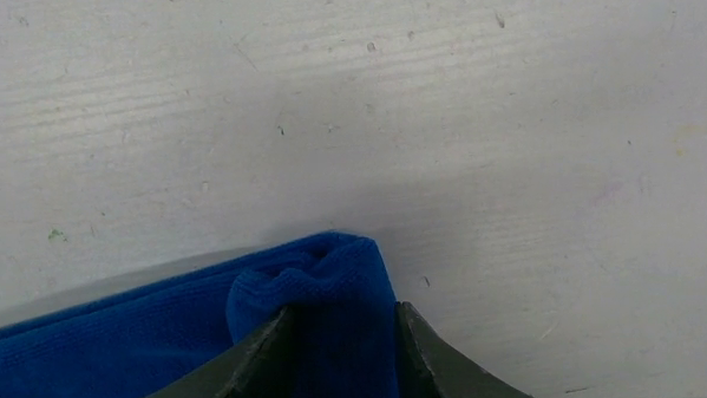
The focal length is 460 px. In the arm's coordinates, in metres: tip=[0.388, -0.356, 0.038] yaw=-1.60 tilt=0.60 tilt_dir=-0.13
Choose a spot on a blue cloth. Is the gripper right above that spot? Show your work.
Blue cloth: pixel (79, 361)
Spot straight below the gripper: (346, 304)
Offset right in the image ≈ -0.092 m
Offset up in the image ≈ -0.022 m
Image right, in the arm's axes = (cos(yaw), sin(yaw)) = (cos(-1.60), sin(-1.60)) = (-0.029, -1.000)
Image up, in the arm's axes = (-sin(yaw), cos(yaw)) = (1.000, -0.029)
Move = offset right × image right + offset up × image up = -0.092 × (-0.029, -1.000) + (-0.022) × (1.000, -0.029) = (-0.019, 0.093) m
Target = tip + move = (0.388, -0.356) + (-0.019, 0.093) = (0.369, -0.263) m
Distance to move = √((-0.019)² + 0.093²) = 0.095 m
Lined up (within 0.02 m)? 0.095 ≥ 0.02, so no
